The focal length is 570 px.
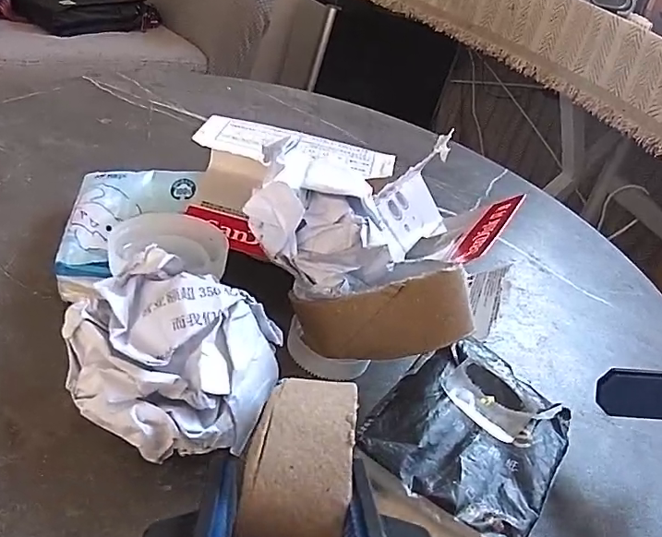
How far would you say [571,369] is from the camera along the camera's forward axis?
9.50 inches

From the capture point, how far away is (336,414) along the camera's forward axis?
0.120 meters

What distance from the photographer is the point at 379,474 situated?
0.137 m

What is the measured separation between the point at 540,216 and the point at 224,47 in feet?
2.869

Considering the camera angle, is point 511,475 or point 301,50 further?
point 301,50

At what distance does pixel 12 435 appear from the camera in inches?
5.22

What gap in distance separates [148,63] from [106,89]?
2.419 ft

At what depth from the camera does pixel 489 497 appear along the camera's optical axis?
0.138 metres

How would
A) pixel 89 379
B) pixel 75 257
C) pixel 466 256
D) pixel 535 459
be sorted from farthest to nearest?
pixel 466 256 → pixel 75 257 → pixel 535 459 → pixel 89 379

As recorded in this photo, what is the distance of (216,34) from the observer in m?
1.074

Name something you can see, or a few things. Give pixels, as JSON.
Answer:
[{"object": "cardboard tape ring", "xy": [298, 476]}]

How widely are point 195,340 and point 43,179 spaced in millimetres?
163

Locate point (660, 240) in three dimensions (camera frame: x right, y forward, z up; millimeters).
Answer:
(694, 1052, 76)

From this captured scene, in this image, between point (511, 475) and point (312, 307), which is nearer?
point (511, 475)

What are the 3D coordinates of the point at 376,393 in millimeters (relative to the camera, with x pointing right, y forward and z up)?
(16, 193, -43)

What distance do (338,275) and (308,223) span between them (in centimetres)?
1.8

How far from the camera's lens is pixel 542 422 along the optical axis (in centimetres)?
16.5

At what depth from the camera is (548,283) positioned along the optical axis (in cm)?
30.5
